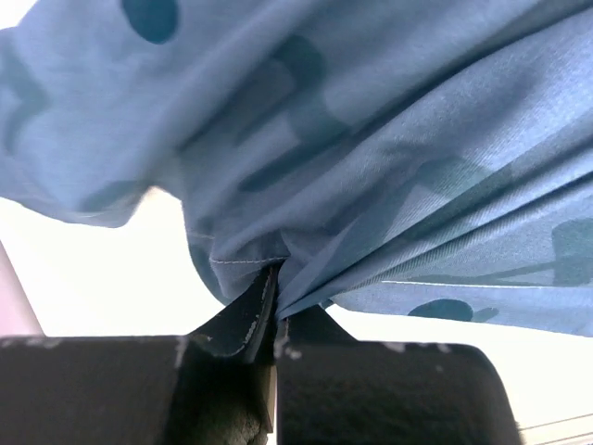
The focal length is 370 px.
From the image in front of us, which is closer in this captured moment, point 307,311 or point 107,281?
point 307,311

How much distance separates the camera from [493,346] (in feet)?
1.04

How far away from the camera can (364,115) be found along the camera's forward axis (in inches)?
5.71

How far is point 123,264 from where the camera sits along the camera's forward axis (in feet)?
0.83

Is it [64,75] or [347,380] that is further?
[64,75]

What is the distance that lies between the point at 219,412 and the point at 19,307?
0.28 meters

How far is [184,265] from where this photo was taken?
25.8 centimetres

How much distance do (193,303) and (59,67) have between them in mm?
173

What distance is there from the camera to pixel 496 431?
0.093 feet

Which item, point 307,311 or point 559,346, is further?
point 559,346

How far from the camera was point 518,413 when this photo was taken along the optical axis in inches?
13.99

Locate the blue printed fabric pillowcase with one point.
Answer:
(371, 139)

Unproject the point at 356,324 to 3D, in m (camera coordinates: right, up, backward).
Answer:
(0.049, -0.077, -0.289)

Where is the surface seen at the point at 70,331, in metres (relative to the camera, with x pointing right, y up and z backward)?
(-0.165, -0.077, -0.265)

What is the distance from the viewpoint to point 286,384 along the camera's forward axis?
3.1cm

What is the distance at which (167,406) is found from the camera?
3.0cm

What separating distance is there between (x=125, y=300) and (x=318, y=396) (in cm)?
26.6

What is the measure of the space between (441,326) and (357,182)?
20.7 centimetres
